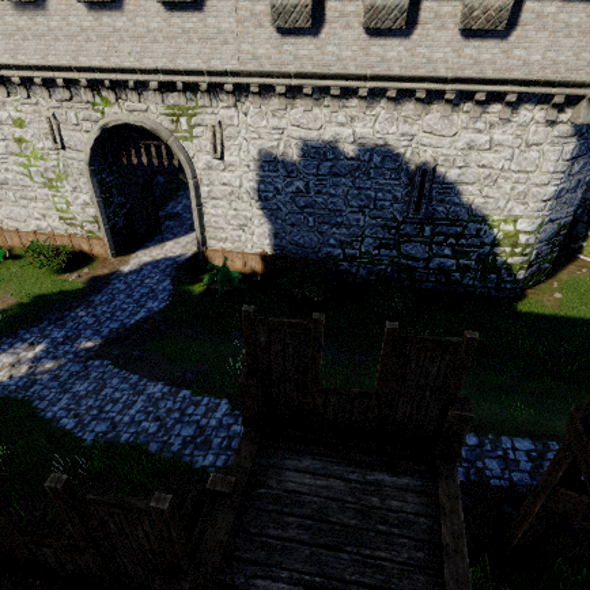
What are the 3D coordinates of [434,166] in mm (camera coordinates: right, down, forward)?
(5364, -4787, 17701)

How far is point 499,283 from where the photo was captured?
64.7 feet

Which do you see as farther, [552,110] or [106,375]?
[552,110]

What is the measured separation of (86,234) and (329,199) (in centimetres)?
1248

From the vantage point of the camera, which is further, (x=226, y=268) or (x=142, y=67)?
(x=226, y=268)

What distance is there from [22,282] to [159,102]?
34.5 feet

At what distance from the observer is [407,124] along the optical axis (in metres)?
17.2

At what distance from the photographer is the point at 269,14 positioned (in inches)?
626

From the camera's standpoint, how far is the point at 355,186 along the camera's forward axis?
18753mm

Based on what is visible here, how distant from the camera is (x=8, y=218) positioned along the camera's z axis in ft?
74.9

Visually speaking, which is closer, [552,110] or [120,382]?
[120,382]

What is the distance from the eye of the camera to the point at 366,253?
794 inches

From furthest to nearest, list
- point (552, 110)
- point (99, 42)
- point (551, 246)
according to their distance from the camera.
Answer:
point (551, 246) → point (99, 42) → point (552, 110)

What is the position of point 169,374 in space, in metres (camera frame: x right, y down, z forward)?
(-4.24, 2.76, 14.34)

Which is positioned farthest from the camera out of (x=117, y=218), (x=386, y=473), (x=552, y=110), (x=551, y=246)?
(x=117, y=218)

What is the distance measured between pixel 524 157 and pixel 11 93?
2090 centimetres

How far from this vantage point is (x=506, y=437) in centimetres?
991

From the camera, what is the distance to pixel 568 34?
14736mm

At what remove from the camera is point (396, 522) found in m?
5.56

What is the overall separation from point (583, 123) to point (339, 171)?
8.48 m

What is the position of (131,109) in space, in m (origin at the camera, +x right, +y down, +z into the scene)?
(-6.73, -7.42, 18.82)

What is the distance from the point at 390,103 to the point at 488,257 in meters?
7.55

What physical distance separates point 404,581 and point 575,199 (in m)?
18.8
